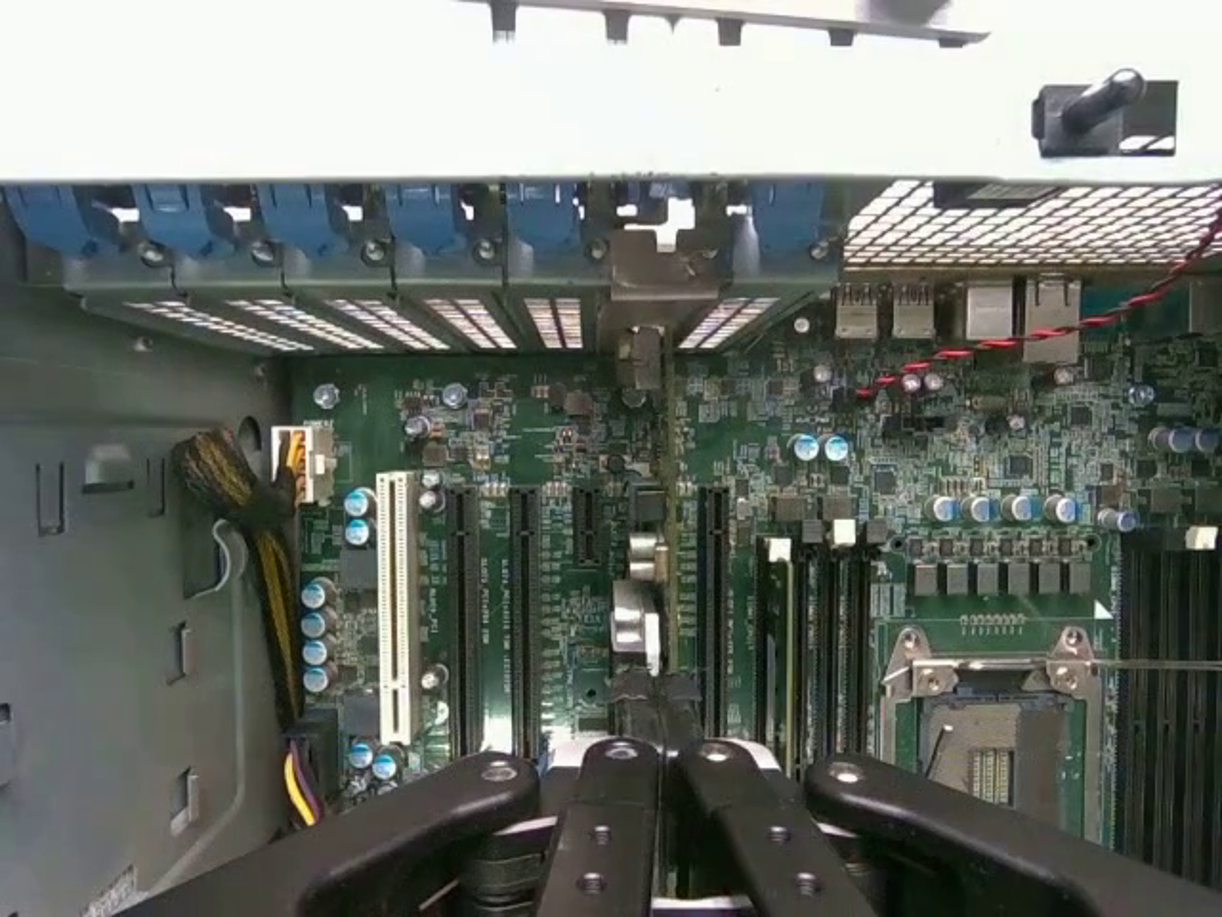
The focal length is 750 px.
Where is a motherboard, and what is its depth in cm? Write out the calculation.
Location: (881, 572)
Edges: (301, 538), (1125, 581)
Apparent span = √((1125 - 301)² + (581 - 538)²) = 825 px
Actual span ≈ 27.4 cm
Distance = focal length · actual span / apparent span = 750 · 27.4 / 825 = 24.9 cm
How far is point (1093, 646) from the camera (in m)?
0.251
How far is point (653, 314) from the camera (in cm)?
15.8
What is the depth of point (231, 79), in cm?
9.4
